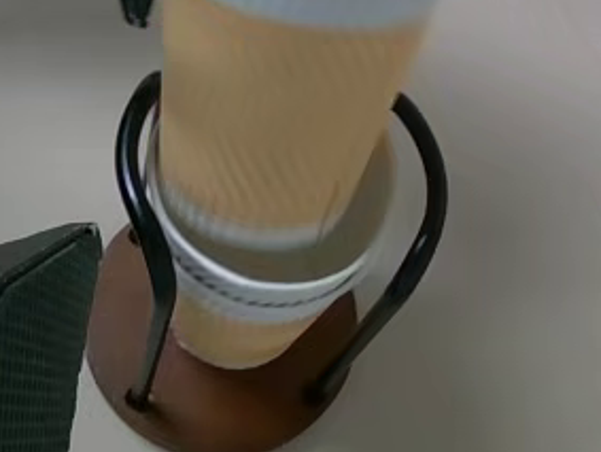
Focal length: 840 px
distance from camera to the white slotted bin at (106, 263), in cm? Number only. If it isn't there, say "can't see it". can't see it
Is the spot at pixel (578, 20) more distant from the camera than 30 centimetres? Yes.
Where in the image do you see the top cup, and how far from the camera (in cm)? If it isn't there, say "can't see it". (287, 73), 17.9 centimetres
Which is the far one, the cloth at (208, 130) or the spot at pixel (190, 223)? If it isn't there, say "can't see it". can't see it
